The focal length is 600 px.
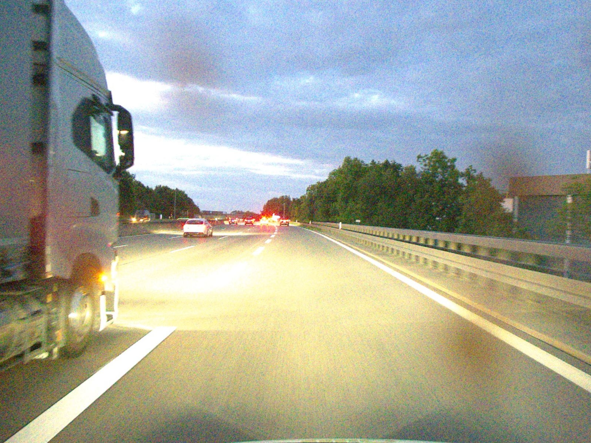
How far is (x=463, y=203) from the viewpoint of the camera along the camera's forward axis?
67353mm

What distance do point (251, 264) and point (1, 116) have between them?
50.9 feet

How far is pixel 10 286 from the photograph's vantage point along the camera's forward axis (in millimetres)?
4923

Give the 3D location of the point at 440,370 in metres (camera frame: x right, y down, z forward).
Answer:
(1.50, 1.47, 6.13)

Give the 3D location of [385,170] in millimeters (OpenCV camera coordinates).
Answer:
(11660, -6303, 77212)

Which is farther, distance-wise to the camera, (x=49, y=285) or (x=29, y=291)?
(x=49, y=285)

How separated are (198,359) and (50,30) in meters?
3.52

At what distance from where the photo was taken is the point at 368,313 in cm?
992

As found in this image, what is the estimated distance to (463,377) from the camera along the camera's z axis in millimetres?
5859

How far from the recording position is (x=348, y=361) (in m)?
6.51

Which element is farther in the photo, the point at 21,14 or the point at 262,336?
the point at 262,336

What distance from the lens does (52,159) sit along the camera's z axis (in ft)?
18.5

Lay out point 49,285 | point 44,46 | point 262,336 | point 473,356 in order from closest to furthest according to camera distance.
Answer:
point 44,46
point 49,285
point 473,356
point 262,336

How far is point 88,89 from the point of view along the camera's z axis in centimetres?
608

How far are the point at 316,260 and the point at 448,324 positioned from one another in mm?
13701

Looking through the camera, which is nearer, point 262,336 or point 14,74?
point 14,74

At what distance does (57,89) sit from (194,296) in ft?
21.7

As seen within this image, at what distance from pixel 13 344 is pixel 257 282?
31.4 feet

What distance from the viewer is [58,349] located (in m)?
5.96

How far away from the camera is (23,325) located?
17.1 ft

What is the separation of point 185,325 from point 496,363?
14.4 feet

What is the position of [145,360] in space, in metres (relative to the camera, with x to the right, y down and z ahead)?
(-1.63, 1.44, 6.56)

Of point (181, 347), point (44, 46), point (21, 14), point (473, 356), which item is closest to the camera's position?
point (21, 14)
